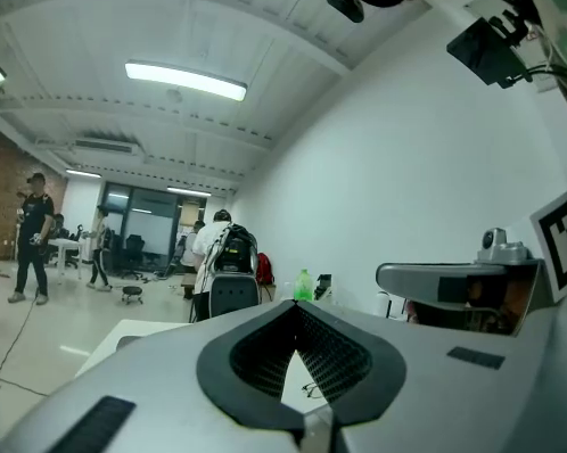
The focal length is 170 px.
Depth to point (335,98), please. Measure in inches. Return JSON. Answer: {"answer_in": 53.8}
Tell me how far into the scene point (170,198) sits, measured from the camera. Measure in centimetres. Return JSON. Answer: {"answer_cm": 408.5}
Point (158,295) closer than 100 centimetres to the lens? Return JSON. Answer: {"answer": false}
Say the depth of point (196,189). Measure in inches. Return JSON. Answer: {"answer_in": 170.0}
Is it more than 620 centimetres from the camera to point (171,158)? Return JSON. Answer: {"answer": false}
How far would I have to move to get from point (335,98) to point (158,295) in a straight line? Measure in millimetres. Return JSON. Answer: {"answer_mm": 4157}
